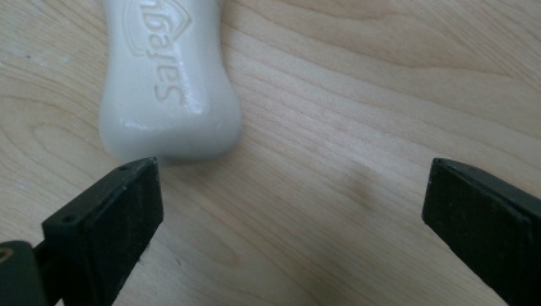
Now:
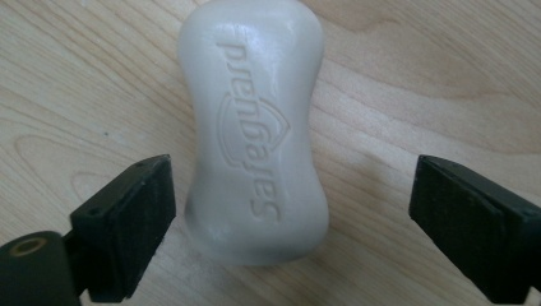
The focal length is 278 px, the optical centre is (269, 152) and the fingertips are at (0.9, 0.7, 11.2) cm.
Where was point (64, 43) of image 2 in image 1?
out of view
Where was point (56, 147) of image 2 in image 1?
out of view
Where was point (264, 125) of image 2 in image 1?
[165, 16]
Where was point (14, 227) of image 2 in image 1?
out of view
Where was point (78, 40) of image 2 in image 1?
out of view
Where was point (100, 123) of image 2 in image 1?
[22, 46]
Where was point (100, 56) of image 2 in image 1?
out of view
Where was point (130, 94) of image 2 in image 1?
[54, 19]
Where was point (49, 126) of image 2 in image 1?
out of view
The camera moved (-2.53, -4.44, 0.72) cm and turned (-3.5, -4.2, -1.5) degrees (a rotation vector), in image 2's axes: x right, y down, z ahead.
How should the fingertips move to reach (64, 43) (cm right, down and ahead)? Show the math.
Same point in image 1: out of view, so can't triangulate
Estimated depth ≈ 11.9 cm
Right of the camera = (x − centre x) × depth / focal length = (64 − 269) × 11.9 / 278 = -8.8 cm
Down from the camera = (y − centre y) × depth / focal length = (43 − 152) × 11.9 / 278 = -4.7 cm
From the fingertips = (right, down, depth) − fingertips = (-8.8, -4.7, 11.9) − (0.9, 0.7, 11.2) = (-9.7, -5.4, 0.7) cm
Between the fingers? no
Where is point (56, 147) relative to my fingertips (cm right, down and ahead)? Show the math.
Same point in image 1: out of view, so can't triangulate
Estimated depth ≈ 12.0 cm
Right of the camera = (x − centre x) × depth / focal length = (56 − 269) × 12.0 / 278 = -9.2 cm
Down from the camera = (y − centre y) × depth / focal length = (147 − 152) × 12.0 / 278 = -0.2 cm
From the fingertips = (right, down, depth) − fingertips = (-9.2, -0.2, 12.0) − (0.9, 0.7, 11.2) = (-10.1, -0.9, 0.8) cm
Between the fingers? no
